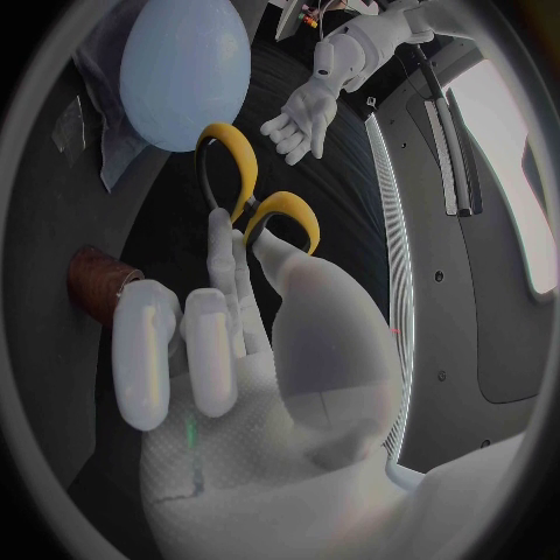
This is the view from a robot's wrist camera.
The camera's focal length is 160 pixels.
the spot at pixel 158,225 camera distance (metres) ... 0.535
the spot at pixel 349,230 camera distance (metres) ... 1.128
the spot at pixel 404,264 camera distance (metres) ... 1.236
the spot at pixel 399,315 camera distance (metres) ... 1.210
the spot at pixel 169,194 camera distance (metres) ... 0.571
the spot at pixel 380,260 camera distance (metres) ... 1.314
